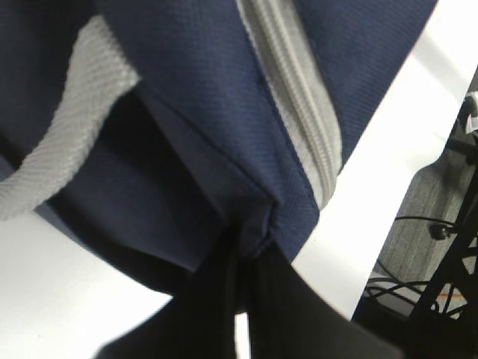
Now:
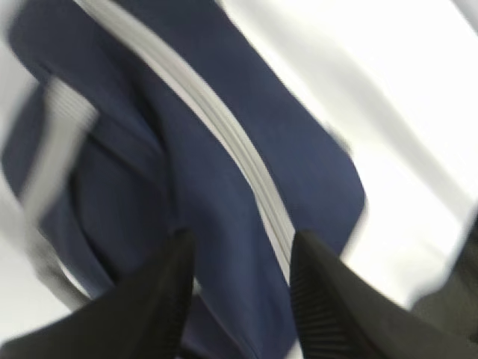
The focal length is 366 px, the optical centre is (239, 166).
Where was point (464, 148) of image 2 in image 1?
[458, 26]
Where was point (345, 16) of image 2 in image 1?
out of view
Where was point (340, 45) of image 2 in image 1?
out of view
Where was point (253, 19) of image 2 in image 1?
out of view
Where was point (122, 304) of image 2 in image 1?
on the gripper
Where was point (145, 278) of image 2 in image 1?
on the gripper
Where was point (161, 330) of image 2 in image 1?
on the gripper
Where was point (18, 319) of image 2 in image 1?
out of view
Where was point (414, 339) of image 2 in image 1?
on the gripper
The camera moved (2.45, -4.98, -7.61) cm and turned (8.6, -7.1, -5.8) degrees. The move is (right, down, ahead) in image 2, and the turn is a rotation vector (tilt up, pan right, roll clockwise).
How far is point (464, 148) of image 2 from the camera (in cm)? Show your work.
Match in image 1: (458, 26)
Lens distortion: small
With the camera's turn undone = (458, 26) rotated by (-8.6, 7.1, 5.8) degrees = (525, 102)
Disparity in x = 525 − 464 = 61 px
Pixels from centre = 525 − 239 = 286 px
Depth = (focal length × move right − pixels from centre × move ahead) / disparity = (366 × 2.45 − 286 × (-7.61)) / 61 = (896.7 − (-2176.46)) / 61 = 3073.16 / 61 = 50.4 cm
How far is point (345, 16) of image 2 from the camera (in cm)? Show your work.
Match in image 1: out of view, so can't triangulate
Estimated depth ≈ 51.0 cm
